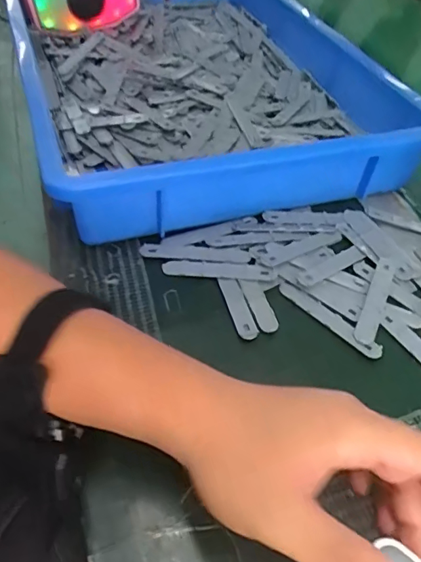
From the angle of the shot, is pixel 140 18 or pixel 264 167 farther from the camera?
pixel 140 18

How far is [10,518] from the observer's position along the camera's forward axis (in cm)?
36.5

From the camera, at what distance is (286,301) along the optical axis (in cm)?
39.7

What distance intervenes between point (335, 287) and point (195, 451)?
21.2 cm

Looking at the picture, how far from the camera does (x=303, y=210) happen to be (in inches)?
18.73

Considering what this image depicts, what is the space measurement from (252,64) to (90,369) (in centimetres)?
55.1

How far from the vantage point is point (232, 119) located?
0.543m

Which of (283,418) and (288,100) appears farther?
(288,100)

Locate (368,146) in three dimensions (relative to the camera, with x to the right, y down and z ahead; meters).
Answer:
(0.138, -0.118, 0.421)

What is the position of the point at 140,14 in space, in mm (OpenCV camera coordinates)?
(-100, -383, 694)

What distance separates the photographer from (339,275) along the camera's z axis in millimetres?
415

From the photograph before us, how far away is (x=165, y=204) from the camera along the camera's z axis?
1.302 feet

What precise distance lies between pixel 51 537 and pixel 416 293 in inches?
13.54

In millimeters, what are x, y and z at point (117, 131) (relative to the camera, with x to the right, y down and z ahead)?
(-98, -158, 514)

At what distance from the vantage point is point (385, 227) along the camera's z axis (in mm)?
465

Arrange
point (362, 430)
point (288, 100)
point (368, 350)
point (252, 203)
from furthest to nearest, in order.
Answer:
point (288, 100)
point (252, 203)
point (368, 350)
point (362, 430)

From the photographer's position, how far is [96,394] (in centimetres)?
25.6

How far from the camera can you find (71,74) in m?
0.585

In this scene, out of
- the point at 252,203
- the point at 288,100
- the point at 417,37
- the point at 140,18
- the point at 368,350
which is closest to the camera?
the point at 368,350

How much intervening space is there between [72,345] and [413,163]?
376mm

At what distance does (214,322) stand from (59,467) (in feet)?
0.507

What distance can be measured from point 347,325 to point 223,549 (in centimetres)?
18.6

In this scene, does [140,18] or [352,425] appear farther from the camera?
[140,18]
